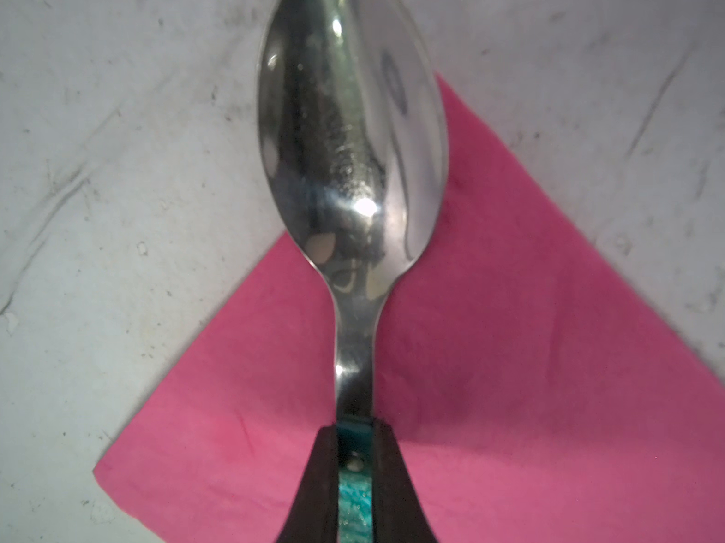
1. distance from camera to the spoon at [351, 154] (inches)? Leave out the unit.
2.8
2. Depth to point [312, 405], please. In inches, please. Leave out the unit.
4.1
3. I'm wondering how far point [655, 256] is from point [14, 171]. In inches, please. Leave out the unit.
7.6
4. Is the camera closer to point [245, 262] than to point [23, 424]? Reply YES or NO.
YES
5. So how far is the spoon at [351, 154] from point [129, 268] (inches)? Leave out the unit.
3.5
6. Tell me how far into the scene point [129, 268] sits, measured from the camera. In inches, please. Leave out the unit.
4.1
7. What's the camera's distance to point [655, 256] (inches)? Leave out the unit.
3.1
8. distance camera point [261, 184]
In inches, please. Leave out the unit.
3.5
